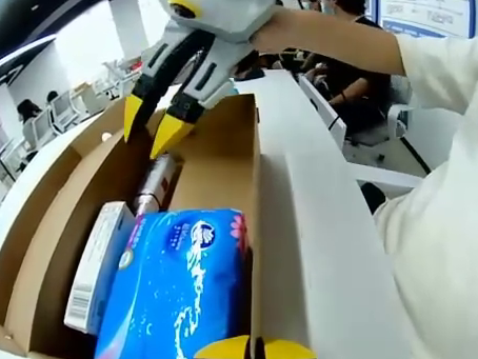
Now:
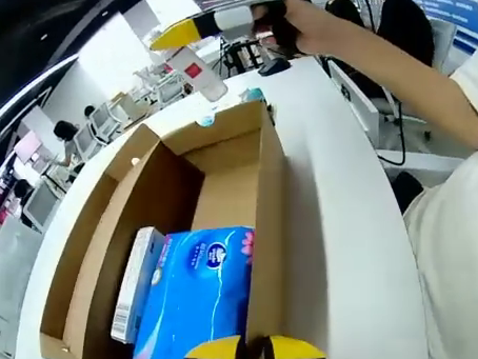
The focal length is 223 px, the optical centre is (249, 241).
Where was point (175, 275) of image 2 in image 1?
[150, 256]
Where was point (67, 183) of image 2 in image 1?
[18, 172]
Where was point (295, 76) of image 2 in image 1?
[269, 84]
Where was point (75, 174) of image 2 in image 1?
[26, 162]
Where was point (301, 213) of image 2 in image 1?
[277, 208]
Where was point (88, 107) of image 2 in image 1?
[52, 93]
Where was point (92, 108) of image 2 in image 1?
[55, 94]
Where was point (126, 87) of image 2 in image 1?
[91, 78]
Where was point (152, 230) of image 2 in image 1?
[122, 204]
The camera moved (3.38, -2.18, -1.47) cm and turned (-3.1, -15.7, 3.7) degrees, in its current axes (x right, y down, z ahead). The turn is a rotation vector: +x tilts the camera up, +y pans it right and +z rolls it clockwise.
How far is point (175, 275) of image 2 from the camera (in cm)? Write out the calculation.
Match in image 1: (150, 256)
Lens distortion: too large to triangulate
Estimated depth ≈ 17.3 cm
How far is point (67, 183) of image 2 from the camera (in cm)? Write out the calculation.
Match in image 1: (18, 172)
Lens distortion: too large to triangulate
Estimated depth ≈ 255.8 cm
